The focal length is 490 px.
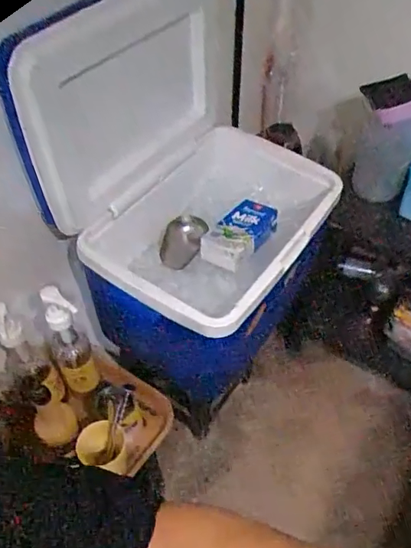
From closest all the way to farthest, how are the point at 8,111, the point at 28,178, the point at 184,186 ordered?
the point at 8,111
the point at 28,178
the point at 184,186

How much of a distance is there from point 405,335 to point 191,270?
2.459ft

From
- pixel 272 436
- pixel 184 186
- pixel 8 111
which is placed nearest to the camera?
pixel 8 111

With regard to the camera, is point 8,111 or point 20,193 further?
point 20,193

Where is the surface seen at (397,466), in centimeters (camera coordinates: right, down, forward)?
(55.1, 55.2, 133.4)

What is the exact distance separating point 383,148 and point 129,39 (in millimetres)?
678

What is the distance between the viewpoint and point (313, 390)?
1.407 m

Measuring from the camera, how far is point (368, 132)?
3.913 ft

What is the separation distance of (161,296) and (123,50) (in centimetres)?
42.5

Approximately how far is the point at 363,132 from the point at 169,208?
52.8 centimetres

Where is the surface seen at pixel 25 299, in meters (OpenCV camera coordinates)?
(-0.347, 0.051, 0.967)

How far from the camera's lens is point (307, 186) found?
118.4 cm

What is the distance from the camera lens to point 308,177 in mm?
1172

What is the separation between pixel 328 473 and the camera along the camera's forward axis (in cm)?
135.1

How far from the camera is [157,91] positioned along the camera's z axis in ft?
3.393

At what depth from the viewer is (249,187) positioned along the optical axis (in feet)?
3.898

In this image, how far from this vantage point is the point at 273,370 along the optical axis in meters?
1.367

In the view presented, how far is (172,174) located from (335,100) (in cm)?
70.3

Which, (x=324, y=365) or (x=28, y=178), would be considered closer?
(x=28, y=178)

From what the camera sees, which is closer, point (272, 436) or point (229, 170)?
point (229, 170)

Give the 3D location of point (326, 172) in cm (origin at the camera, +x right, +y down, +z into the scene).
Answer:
(28.6, -23.7, 114.5)

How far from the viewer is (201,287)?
1098 millimetres

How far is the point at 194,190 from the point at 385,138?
48.5cm
